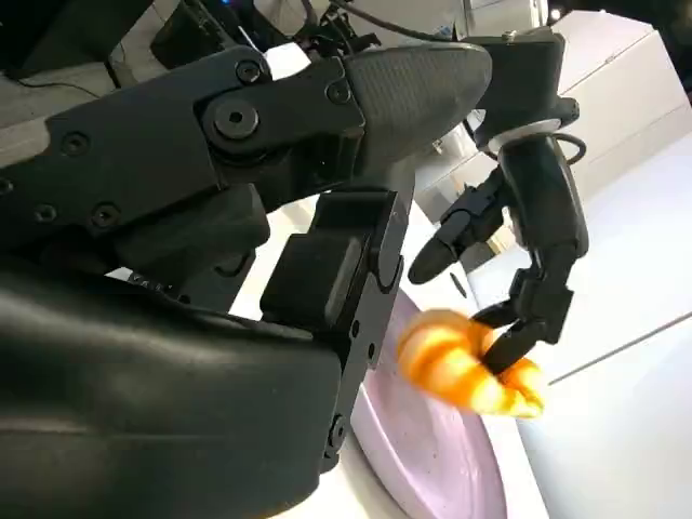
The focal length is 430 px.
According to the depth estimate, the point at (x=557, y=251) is 10.7 in from the camera.
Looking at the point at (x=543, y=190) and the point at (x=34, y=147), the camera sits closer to the point at (x=34, y=147).
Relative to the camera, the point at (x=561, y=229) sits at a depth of 10.6 in.
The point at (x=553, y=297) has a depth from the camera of 10.8 in.
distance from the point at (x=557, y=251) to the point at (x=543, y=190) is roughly 1.6 in
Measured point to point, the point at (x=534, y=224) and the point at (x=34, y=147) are 10.8 in apart.
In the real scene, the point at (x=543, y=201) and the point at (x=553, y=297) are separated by 2.5 in, point to point.
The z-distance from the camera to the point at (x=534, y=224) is 10.8 in.
